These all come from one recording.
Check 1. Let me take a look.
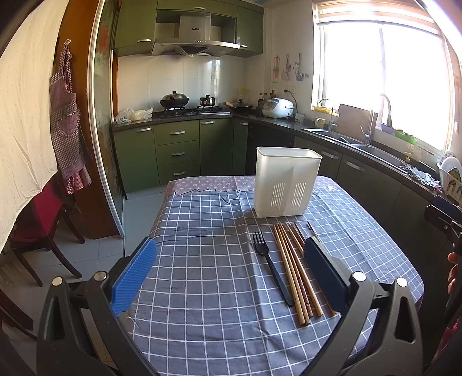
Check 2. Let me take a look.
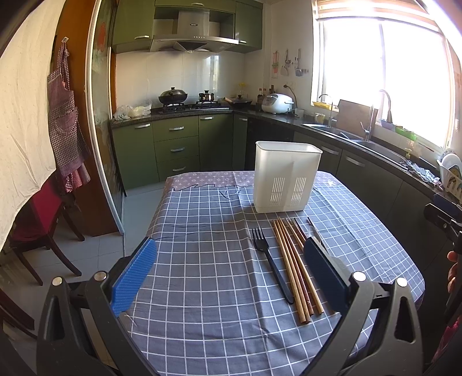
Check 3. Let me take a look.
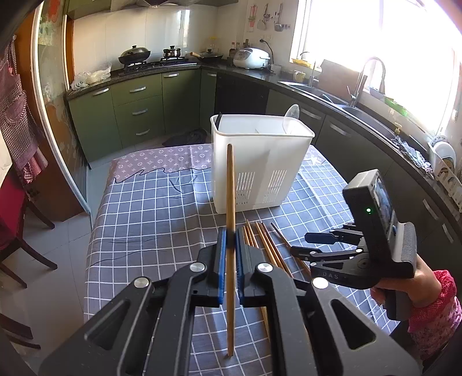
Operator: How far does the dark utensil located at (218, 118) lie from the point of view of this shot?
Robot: 22.8 cm.
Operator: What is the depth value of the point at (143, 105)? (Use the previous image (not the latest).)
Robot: 175.3 cm.
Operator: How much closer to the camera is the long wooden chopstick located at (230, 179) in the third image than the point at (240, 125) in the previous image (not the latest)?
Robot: 161.8 cm.
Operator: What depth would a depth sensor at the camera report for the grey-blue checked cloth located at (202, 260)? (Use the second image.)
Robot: 29.4 cm.
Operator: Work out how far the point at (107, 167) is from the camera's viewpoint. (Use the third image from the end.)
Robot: 114.5 cm.
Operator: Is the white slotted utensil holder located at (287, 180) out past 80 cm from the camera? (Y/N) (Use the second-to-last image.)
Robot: N.
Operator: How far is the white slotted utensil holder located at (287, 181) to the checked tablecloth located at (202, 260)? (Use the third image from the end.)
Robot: 23.9 cm.
